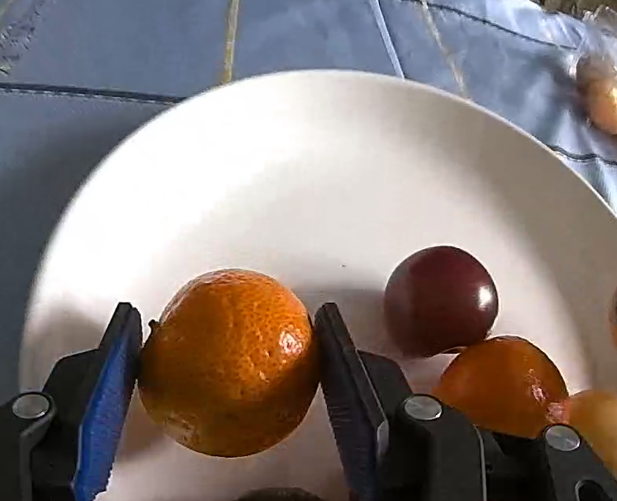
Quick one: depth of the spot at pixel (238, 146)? 7.4 in
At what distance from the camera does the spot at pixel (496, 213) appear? 8.9 in
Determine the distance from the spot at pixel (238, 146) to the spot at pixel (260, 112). 0.7 in
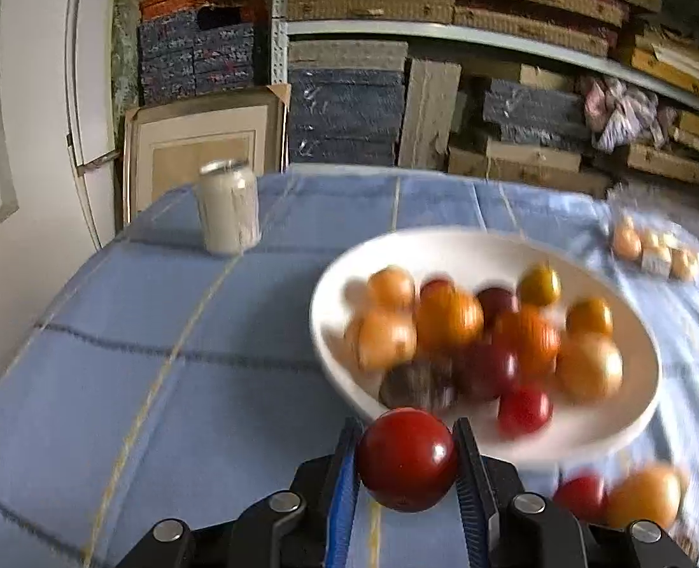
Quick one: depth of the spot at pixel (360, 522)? 6.7 in
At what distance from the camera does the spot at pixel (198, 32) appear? 46.3 in
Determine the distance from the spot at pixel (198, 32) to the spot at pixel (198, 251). 49.9 in
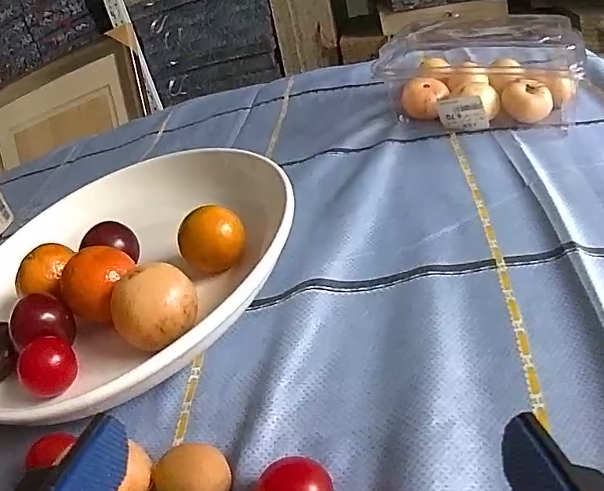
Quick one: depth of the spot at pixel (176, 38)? 50.6 in
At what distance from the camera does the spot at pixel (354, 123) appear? 16.9 in
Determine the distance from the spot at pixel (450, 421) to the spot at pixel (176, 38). 53.8 in
